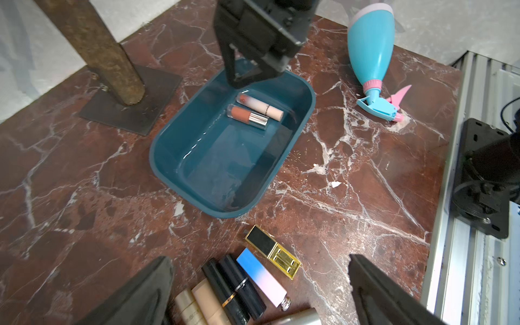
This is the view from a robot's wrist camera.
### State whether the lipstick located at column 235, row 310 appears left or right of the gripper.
left

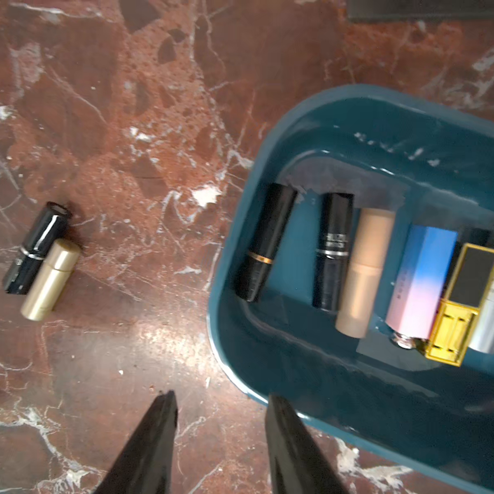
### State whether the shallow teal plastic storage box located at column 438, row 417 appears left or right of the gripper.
right

